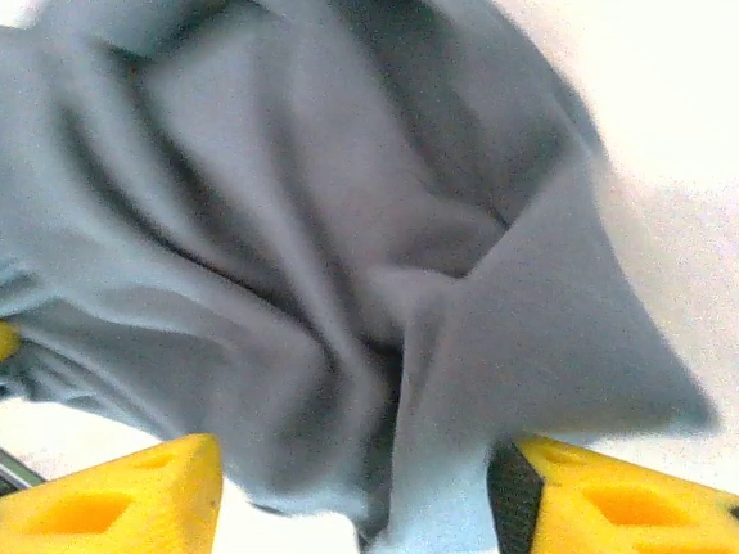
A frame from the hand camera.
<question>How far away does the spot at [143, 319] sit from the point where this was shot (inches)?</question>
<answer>The depth is 7.2 in.</answer>
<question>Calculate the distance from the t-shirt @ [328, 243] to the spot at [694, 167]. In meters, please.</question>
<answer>Estimated: 0.110 m.</answer>
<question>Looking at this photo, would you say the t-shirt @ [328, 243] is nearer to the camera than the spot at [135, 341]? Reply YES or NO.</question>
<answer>YES</answer>
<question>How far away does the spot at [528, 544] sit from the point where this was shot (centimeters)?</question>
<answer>Approximately 7.7 cm.</answer>
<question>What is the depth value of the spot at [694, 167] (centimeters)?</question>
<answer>Close to 15.0 cm.</answer>
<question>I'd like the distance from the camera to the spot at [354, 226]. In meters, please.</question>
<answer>It's 0.149 m away.</answer>
